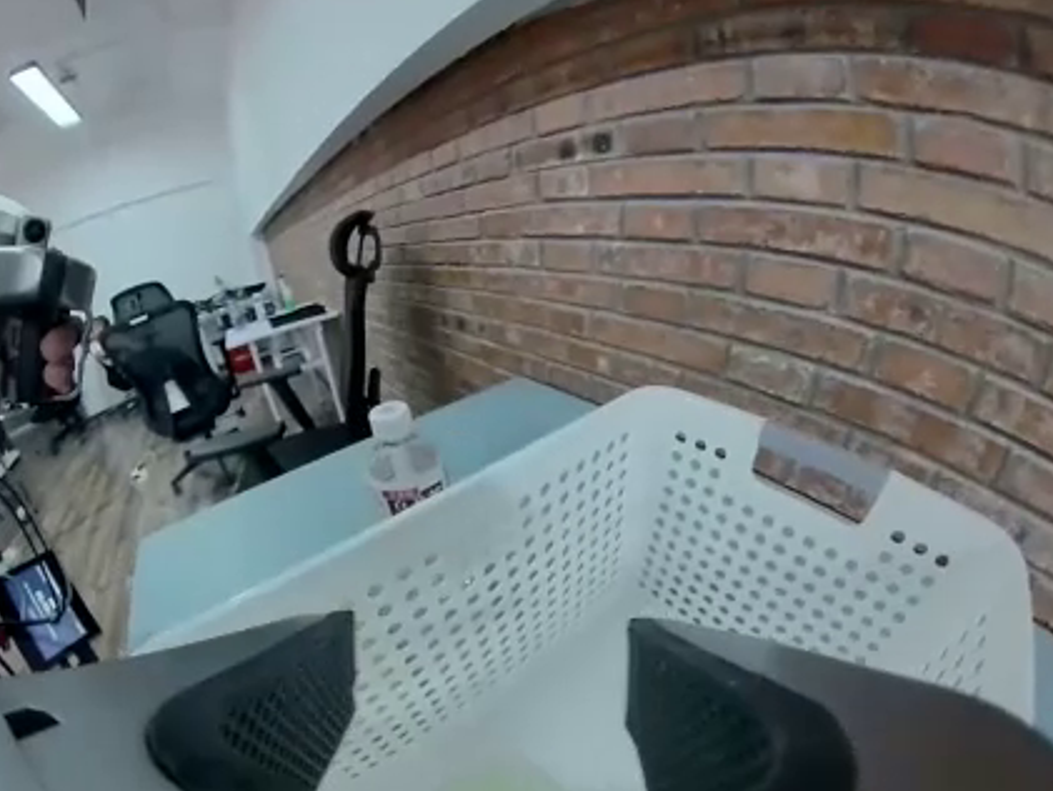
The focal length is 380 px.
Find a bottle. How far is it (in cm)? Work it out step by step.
Pixel: (403, 469)
Edges: (369, 468), (425, 440)
Apparent size = sqrt((425 - 369)^2 + (468 - 440)^2) = 63 px
Physical size: about 4.7 cm
Depth = focal length * physical size / apparent size = 380 * 4.7 / 63 = 28.3 cm
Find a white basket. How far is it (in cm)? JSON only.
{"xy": [493, 602], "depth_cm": 23.0}
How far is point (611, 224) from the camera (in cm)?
52.4
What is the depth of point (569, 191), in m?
0.560
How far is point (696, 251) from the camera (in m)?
0.437
